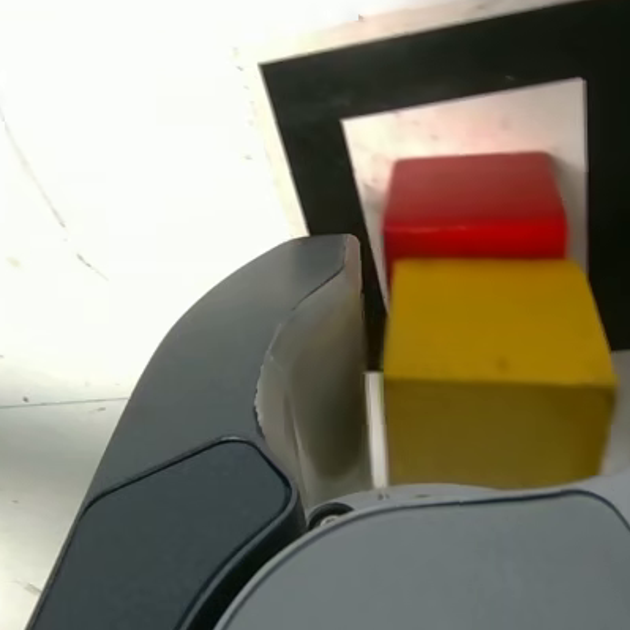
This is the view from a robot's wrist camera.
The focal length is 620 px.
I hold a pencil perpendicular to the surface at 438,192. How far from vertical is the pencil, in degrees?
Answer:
89
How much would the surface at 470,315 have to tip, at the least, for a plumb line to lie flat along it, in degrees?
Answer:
4
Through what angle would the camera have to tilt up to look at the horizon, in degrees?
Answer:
52
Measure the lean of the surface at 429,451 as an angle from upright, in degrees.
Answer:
84
